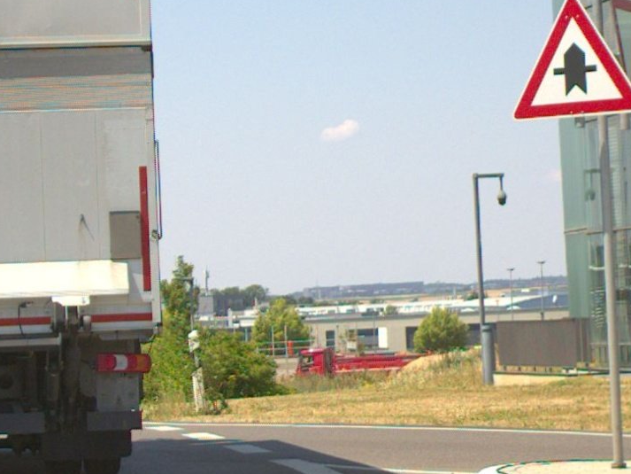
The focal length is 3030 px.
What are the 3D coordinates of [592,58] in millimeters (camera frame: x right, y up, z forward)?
(1666, 1071, 18323)

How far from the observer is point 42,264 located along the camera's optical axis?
61.9ft

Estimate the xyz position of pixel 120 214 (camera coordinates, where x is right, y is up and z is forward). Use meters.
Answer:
(-1.22, 0.13, 18.93)

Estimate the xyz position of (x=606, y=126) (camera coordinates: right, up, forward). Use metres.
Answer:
(1.75, 0.66, 18.31)

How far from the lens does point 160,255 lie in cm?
1890

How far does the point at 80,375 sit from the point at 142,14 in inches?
89.6

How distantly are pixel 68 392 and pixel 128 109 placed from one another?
6.23ft

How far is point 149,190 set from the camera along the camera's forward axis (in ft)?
62.1

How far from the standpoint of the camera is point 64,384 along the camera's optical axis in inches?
765

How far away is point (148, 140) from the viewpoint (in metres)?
18.9

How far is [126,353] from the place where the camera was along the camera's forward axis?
20.1 m

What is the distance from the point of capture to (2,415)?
63.7 feet

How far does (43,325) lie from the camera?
1895cm

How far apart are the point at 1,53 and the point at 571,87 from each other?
355cm

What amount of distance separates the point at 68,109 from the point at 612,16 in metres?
3.42

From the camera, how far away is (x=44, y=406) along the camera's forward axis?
19.3m

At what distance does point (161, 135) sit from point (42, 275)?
1.14 meters
